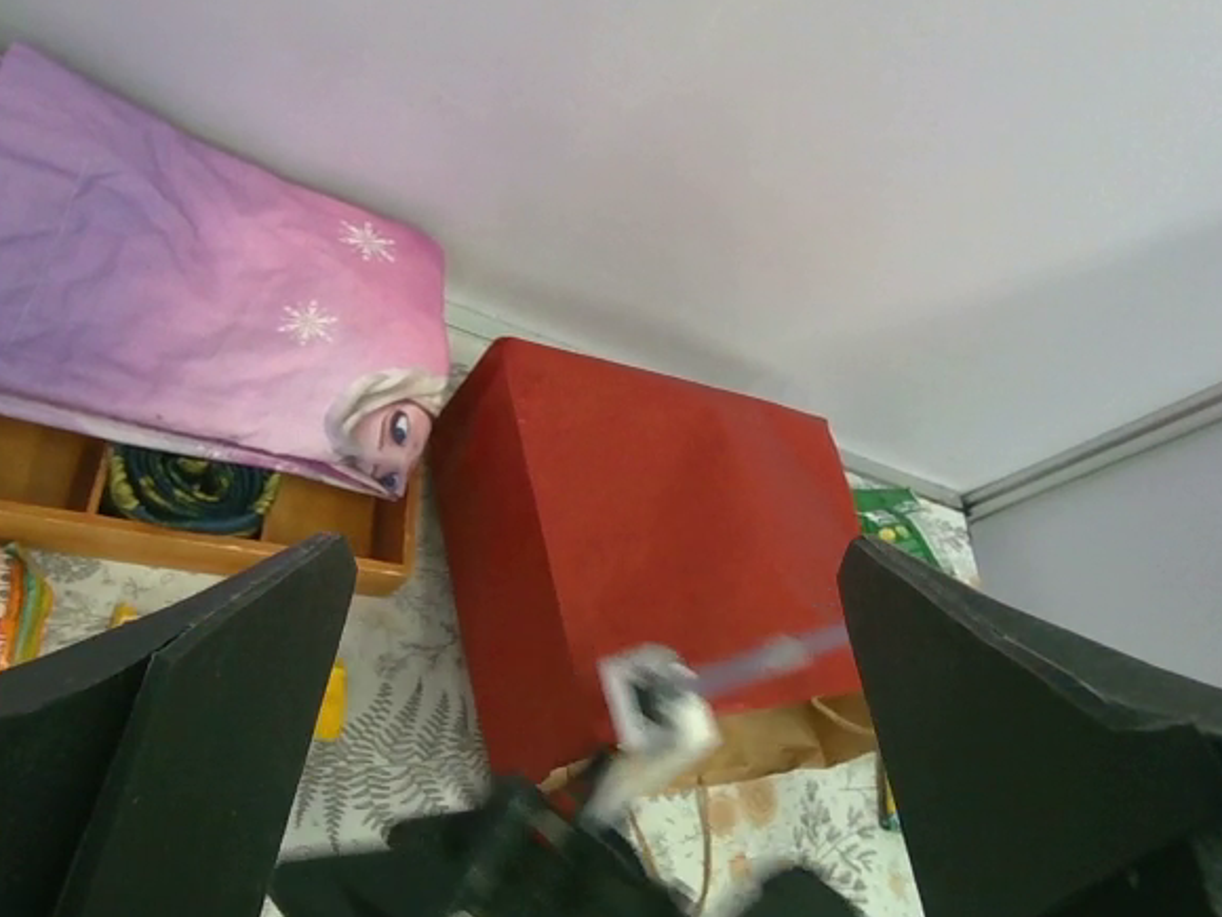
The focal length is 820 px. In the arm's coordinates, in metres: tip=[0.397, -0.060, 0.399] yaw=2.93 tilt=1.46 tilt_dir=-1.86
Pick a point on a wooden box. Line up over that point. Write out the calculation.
Wooden box: at (22, 481)
Spot straight below the gripper: (214, 791)
Offset right in the picture ≈ -0.123 m
Offset up in the picture ≈ 0.154 m
Picture right, in the arm's axes = (cos(yaw), sin(yaw)) = (cos(2.93), sin(2.93)) = (-0.978, 0.210)
Picture up, in the arm's axes = (-sin(yaw), cos(yaw)) = (-0.210, -0.978)
Move = offset right × picture right + offset up × picture up = -0.123 × (-0.978, 0.210) + 0.154 × (-0.210, -0.978) = (0.088, -0.176) m
Goal = tip + move = (0.397, -0.060) + (0.088, -0.176) = (0.485, -0.236) m
Distance to move = √(0.088² + (-0.176)²) = 0.197 m
Lined up already (within 0.02 m)? 0.197 ≥ 0.02, so no
